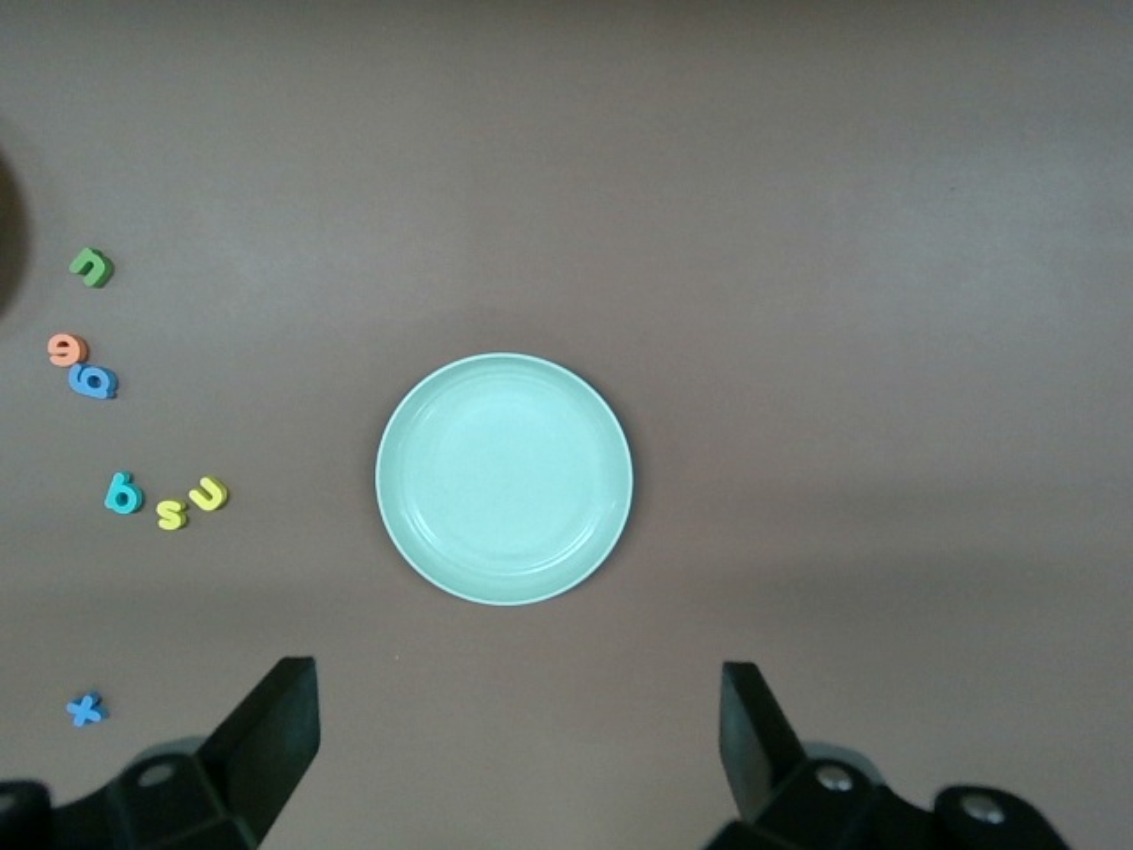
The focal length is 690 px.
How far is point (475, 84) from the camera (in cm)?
52.1
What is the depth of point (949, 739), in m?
0.57
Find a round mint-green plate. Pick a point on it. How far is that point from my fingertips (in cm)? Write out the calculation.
Where the fingertips would meet: pixel (525, 677), depth ≈ 16.4 cm
Round mint-green plate: pixel (505, 470), depth ≈ 55.0 cm
Ahead = object depth − fingertip depth = 55.0 − 16.4 = 38.6 cm
Right of the fingertips ≈ -4.2 cm
Down from the fingertips ≈ -2.6 cm
Straight-line distance = √(ahead² + right² + down²) = √(38.6² + (-4.2)² + (-2.6)²) = 38.9 cm
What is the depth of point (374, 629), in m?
0.57
